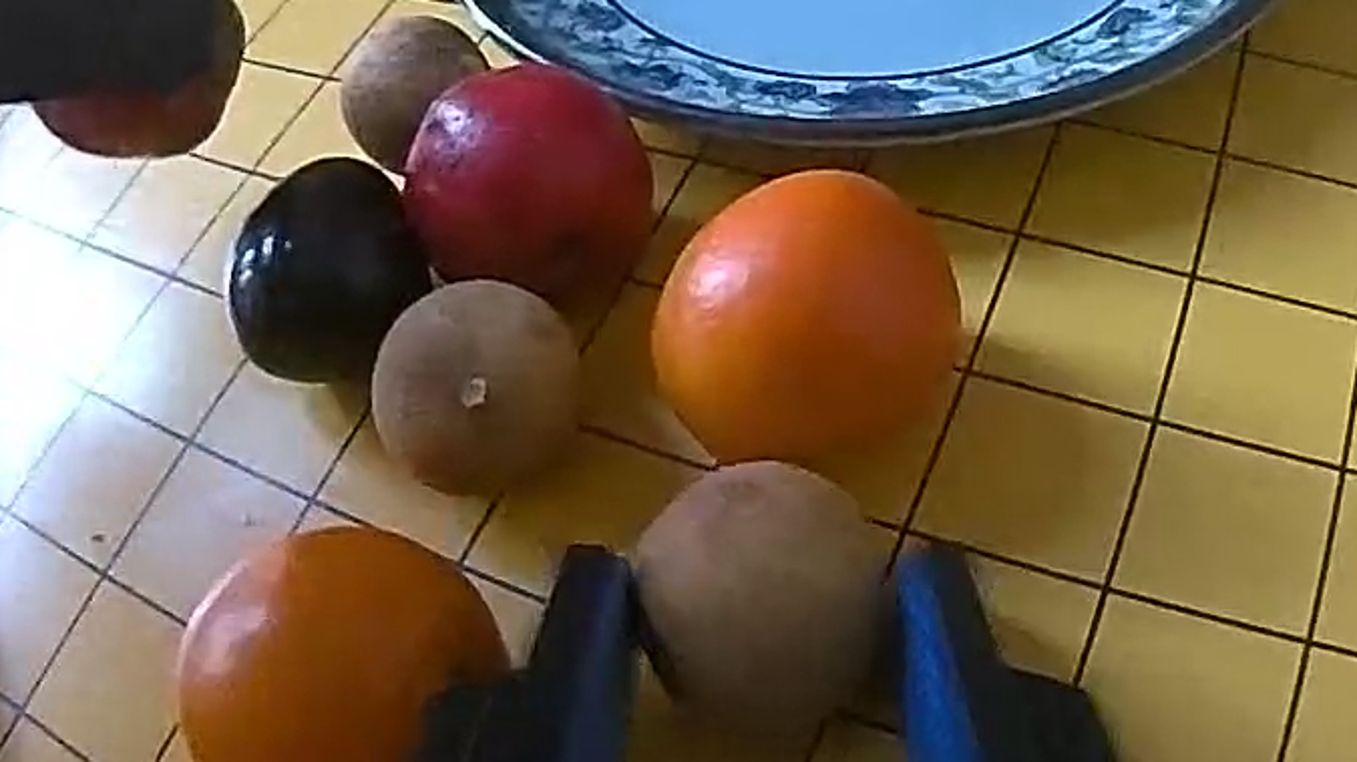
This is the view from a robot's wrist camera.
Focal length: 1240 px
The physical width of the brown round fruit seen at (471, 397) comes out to 23 mm.
